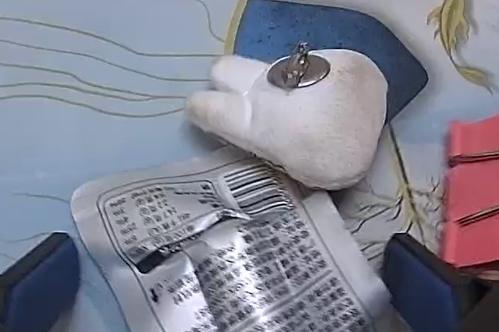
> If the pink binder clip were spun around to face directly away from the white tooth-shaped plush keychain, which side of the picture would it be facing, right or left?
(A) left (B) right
(B)
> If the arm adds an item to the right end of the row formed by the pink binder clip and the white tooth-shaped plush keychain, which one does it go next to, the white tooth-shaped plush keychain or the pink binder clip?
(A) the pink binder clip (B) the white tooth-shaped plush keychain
(A)
